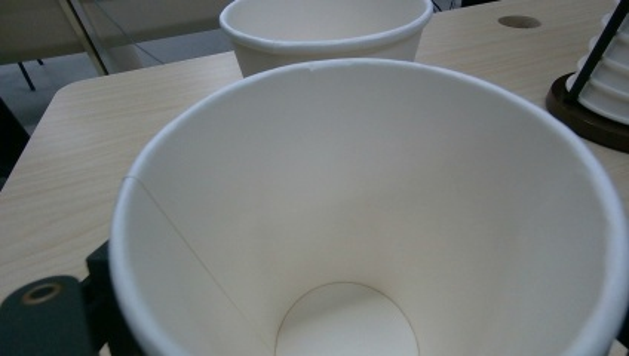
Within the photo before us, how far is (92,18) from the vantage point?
1285 millimetres

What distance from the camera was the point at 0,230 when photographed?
0.20 metres

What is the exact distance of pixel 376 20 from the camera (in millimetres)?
160

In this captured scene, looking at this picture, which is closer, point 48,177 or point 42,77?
point 48,177

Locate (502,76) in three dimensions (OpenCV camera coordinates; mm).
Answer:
(181, -98, 308)

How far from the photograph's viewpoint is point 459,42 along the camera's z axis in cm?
37.8

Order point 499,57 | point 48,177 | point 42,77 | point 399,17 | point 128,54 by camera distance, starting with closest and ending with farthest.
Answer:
point 399,17 < point 48,177 < point 499,57 < point 128,54 < point 42,77

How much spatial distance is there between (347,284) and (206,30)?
1.57 m

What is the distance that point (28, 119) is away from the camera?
155.8 centimetres

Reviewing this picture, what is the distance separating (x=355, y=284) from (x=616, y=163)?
0.648ft

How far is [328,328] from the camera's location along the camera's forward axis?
0.14m

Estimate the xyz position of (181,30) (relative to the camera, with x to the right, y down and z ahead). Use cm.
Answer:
(-58.8, -65.6, 141.8)

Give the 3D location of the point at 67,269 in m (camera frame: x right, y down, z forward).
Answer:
(-0.134, 0.049, 0.173)

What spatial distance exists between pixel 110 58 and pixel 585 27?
1.61 m

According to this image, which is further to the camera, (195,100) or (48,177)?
(195,100)

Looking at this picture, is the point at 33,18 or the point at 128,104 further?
the point at 33,18

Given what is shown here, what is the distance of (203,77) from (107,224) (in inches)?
7.88

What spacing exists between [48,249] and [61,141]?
0.12 metres

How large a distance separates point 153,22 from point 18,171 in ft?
4.54

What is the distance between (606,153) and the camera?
21.8 cm

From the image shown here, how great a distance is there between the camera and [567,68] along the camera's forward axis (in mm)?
311

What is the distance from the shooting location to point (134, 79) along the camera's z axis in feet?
1.15

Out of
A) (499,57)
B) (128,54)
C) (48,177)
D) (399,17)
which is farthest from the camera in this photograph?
(128,54)
